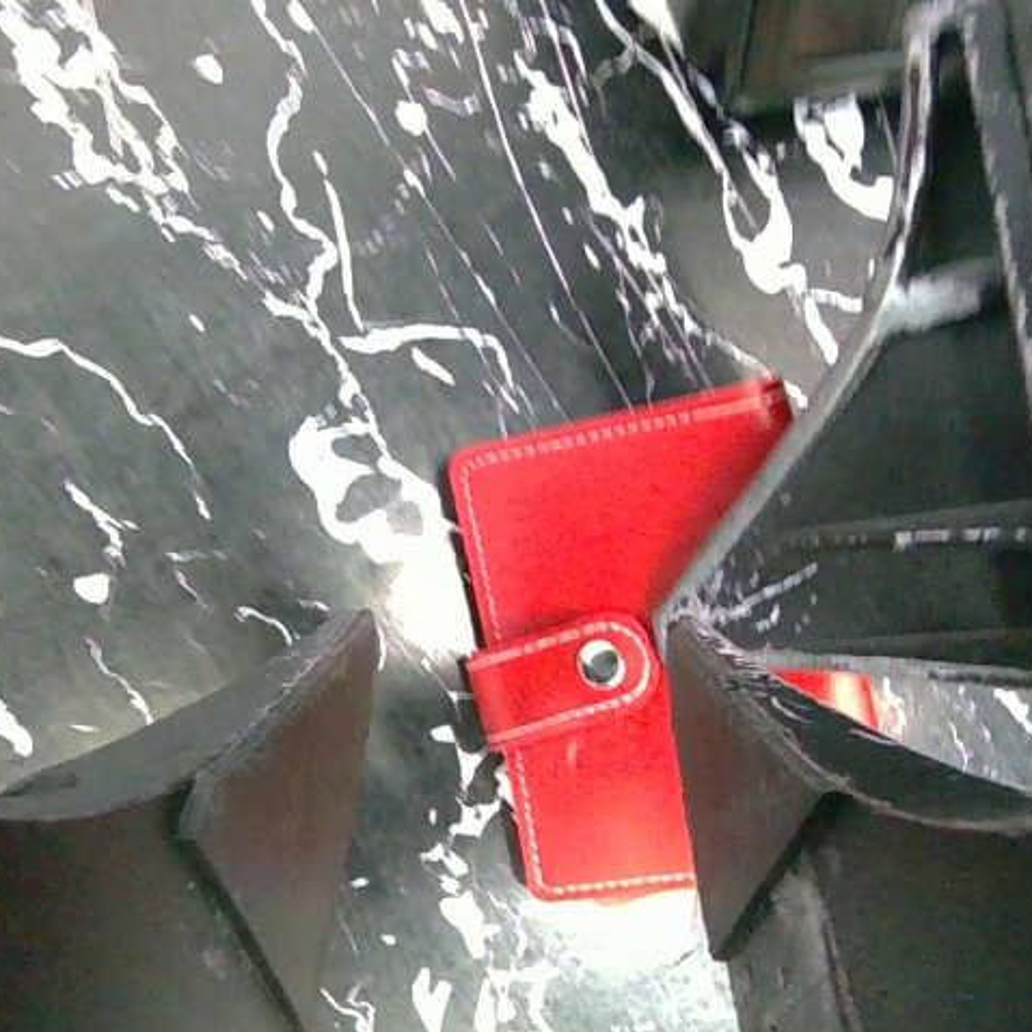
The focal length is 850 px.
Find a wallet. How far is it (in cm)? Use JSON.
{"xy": [584, 517], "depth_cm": 18.4}
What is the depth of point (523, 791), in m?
0.19
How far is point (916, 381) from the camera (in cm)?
13.6
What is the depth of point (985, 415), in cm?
13.2
